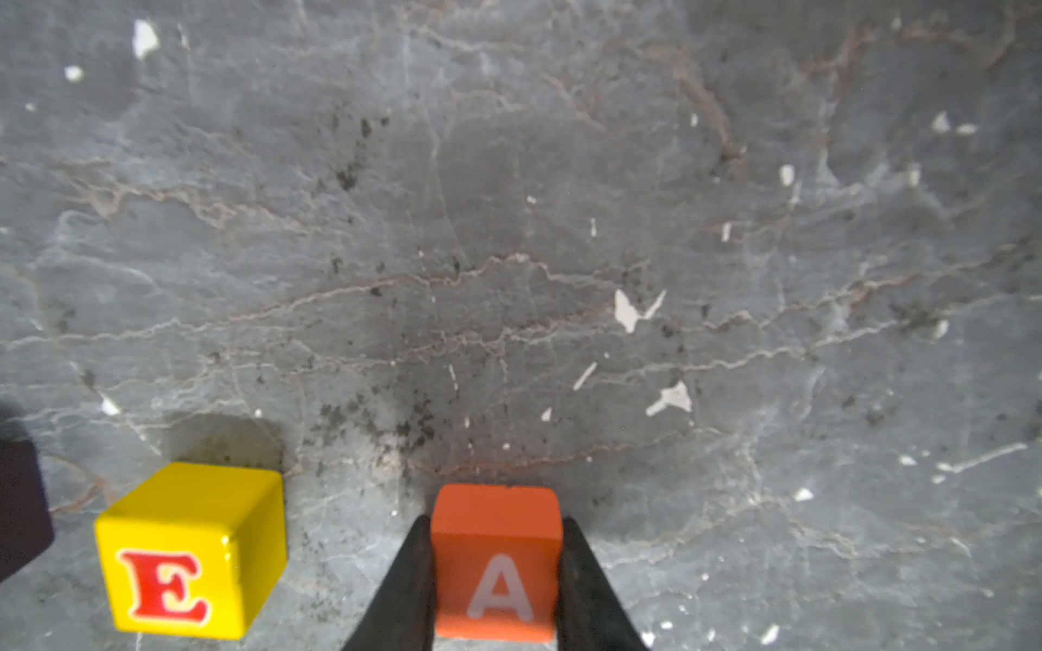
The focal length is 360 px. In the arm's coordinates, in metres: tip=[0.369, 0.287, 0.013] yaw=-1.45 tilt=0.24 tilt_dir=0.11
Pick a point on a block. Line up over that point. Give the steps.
Block: pixel (495, 563)
Spot straight below the gripper: (504, 533)
Offset right in the image ≈ -0.002 m
Offset up in the image ≈ 0.004 m
Image right, in the arm's axes = (cos(yaw), sin(yaw)) = (cos(-1.45), sin(-1.45)) = (0.121, -0.993)
Image up, in the arm's axes = (-sin(yaw), cos(yaw)) = (0.993, 0.121)
Move = offset right * image right + offset up * image up = -0.002 * (0.121, -0.993) + 0.004 * (0.993, 0.121) = (0.004, 0.002) m
Target = tip + move = (0.369, 0.287) + (0.004, 0.002) = (0.373, 0.289) m
Distance to move = sqrt(0.004^2 + 0.002^2) = 0.004 m
Lined up to begin with (within 0.02 m)? 0.004 < 0.02, so yes
